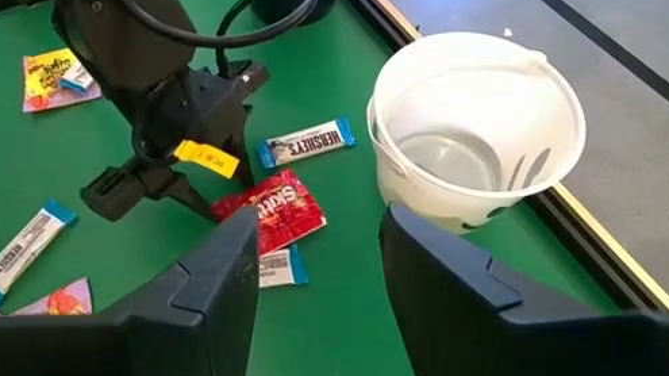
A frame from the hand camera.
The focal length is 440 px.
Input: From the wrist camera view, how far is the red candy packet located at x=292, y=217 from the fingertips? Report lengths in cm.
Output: approximately 28.3 cm
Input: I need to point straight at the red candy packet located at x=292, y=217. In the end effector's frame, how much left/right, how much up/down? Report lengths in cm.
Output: left 0.2 cm, then down 13.8 cm
